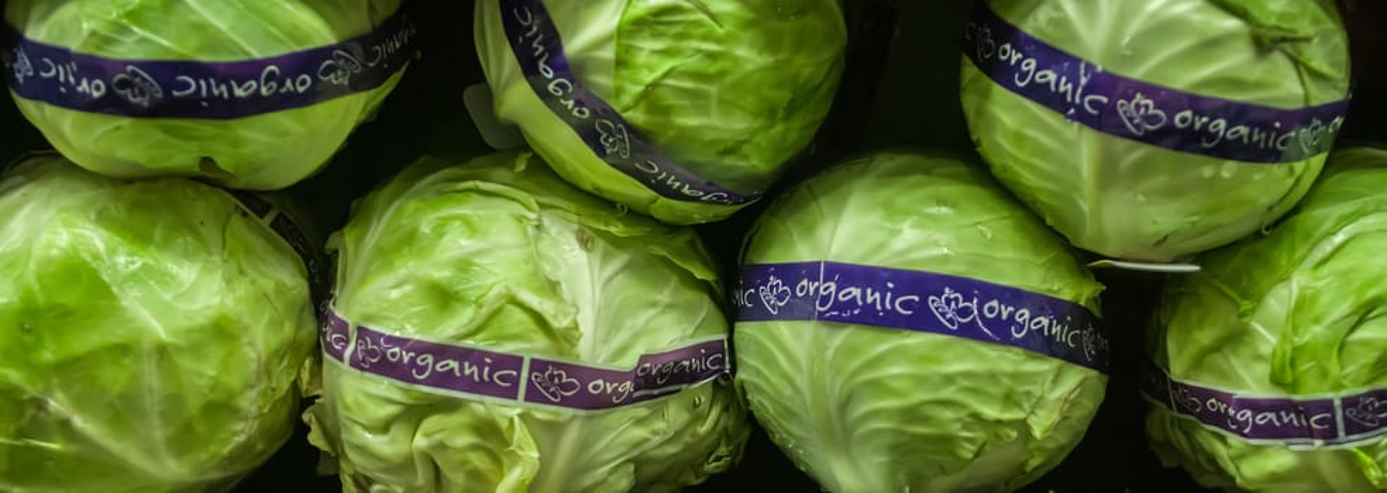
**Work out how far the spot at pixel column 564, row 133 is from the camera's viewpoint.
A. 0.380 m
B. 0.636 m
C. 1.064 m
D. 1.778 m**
B. 0.636 m

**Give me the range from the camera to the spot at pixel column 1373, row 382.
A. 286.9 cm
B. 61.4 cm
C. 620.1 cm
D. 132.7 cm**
B. 61.4 cm

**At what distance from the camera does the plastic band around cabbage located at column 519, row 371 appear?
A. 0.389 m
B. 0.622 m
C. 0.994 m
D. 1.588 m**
B. 0.622 m

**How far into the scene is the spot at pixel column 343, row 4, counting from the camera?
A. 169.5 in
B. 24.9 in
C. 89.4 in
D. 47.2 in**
B. 24.9 in

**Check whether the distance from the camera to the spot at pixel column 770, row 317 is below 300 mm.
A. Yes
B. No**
B. No

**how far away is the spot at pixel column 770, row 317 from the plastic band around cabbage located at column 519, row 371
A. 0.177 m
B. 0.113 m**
B. 0.113 m

